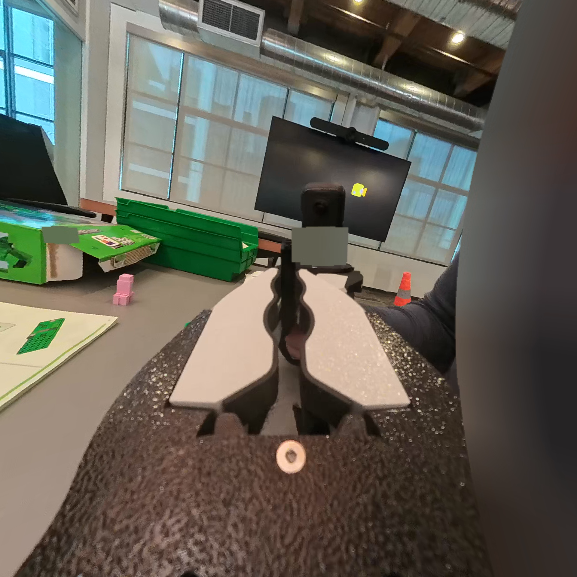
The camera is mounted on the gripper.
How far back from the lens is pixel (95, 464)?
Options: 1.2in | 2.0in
2.0in
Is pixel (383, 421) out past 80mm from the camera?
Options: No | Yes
No
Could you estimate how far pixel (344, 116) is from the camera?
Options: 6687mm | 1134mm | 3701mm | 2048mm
3701mm
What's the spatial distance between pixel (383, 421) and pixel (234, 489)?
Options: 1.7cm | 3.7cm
3.7cm
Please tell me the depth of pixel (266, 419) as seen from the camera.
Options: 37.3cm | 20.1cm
20.1cm
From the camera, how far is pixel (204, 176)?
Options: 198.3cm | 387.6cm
387.6cm
